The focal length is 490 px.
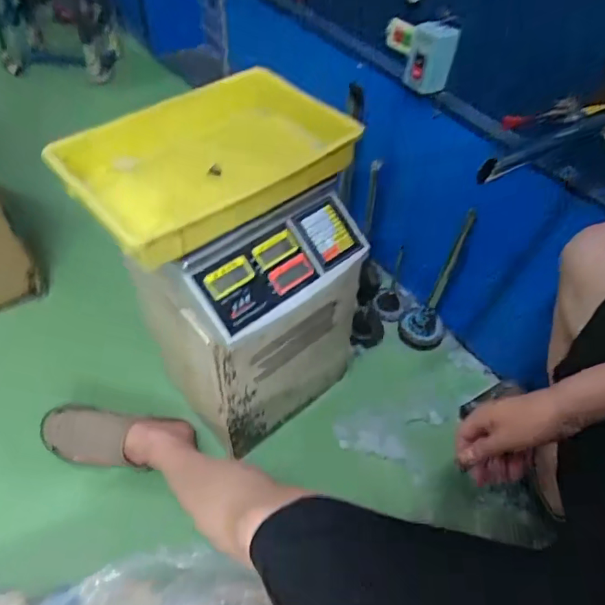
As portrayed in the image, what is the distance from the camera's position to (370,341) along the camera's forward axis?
1.138m

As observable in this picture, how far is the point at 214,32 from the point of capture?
196.9 cm

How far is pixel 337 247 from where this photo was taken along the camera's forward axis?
694 mm

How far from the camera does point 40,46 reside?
5.955ft

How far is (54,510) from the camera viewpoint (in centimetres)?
91.4

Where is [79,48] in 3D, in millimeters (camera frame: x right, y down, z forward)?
(-832, -945, 1810)

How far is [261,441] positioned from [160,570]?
0.370 metres

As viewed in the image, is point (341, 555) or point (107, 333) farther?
point (107, 333)

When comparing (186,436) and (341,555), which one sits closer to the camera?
(341,555)

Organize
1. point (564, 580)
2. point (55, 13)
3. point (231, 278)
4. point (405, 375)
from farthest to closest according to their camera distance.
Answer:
1. point (55, 13)
2. point (405, 375)
3. point (231, 278)
4. point (564, 580)

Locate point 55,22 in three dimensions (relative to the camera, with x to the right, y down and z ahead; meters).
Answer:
(-0.858, -0.973, 1.686)

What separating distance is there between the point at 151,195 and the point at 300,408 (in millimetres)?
525

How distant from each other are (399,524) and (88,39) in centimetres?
191.6

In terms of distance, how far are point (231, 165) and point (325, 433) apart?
1.908 feet

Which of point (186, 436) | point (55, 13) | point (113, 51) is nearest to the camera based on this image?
point (186, 436)

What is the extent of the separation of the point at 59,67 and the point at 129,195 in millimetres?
1643

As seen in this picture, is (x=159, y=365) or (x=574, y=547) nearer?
(x=574, y=547)

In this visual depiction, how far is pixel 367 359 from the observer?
112.6 cm

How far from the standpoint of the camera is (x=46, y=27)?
1.718 metres

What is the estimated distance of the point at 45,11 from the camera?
5.417 ft

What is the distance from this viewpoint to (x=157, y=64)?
7.185 ft

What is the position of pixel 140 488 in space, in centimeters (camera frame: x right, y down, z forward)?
(-30.1, 34.5, 90.0)

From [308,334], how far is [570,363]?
388 mm
